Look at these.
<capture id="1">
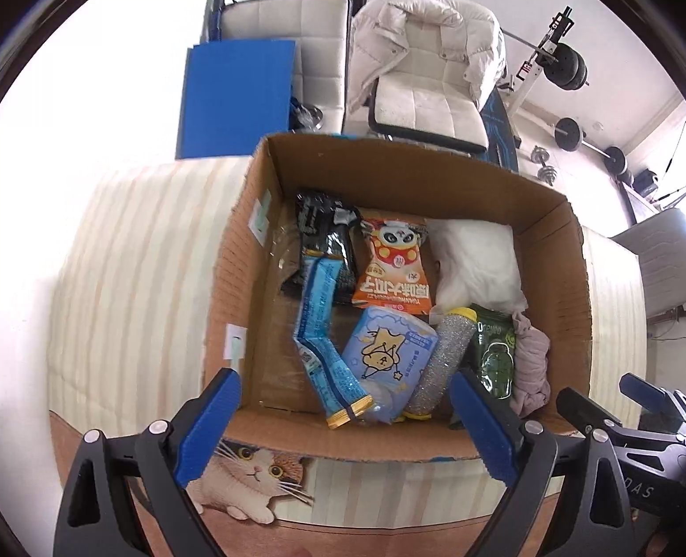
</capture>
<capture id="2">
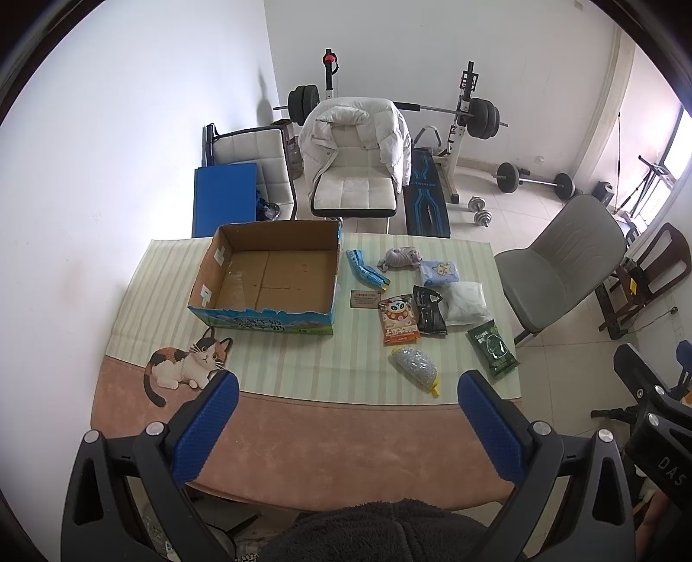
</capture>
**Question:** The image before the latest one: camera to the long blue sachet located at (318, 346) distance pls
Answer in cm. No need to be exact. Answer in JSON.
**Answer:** {"answer_cm": 24}

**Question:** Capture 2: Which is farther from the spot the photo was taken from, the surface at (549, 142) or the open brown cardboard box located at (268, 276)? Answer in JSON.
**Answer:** {"answer": "surface at (549, 142)"}

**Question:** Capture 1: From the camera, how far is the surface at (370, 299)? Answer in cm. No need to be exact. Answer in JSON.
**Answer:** {"answer_cm": 26}

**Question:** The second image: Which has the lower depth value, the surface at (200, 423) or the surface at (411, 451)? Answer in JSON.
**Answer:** {"answer": "surface at (200, 423)"}

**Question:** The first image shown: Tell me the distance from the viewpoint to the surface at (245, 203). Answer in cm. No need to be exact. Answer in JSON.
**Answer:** {"answer_cm": 24}

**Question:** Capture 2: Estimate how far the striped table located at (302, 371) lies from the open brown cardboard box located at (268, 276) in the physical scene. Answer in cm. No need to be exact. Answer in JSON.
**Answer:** {"answer_cm": 28}

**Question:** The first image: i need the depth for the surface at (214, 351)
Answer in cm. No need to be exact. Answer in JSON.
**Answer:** {"answer_cm": 20}

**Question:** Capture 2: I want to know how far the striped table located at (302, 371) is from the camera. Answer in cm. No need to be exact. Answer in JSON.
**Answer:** {"answer_cm": 57}

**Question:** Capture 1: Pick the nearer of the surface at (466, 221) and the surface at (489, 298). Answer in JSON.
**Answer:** {"answer": "surface at (489, 298)"}

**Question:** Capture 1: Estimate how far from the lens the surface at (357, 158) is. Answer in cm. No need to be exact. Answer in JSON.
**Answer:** {"answer_cm": 27}

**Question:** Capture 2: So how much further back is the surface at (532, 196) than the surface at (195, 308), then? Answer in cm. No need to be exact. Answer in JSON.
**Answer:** {"answer_cm": 154}

